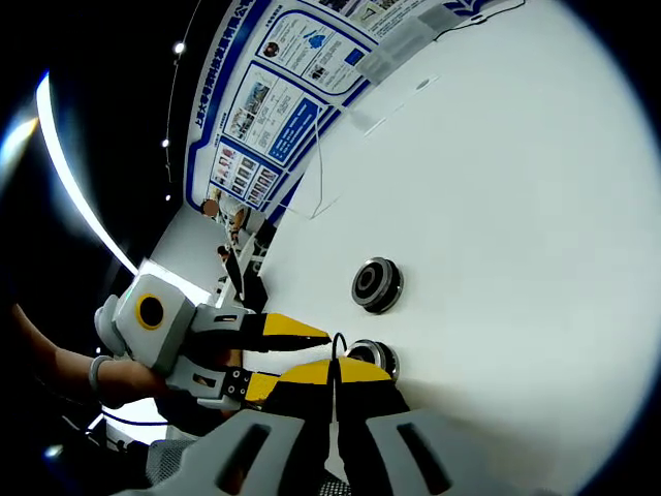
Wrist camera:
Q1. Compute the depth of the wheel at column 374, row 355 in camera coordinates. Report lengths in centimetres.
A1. 12.5 cm

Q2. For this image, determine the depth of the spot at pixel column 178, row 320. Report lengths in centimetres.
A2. 14.1 cm

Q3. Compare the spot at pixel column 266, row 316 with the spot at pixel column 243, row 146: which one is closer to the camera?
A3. the spot at pixel column 266, row 316

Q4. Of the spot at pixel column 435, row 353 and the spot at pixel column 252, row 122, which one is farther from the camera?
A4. the spot at pixel column 252, row 122

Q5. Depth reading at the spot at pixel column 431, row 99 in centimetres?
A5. 27.0 cm

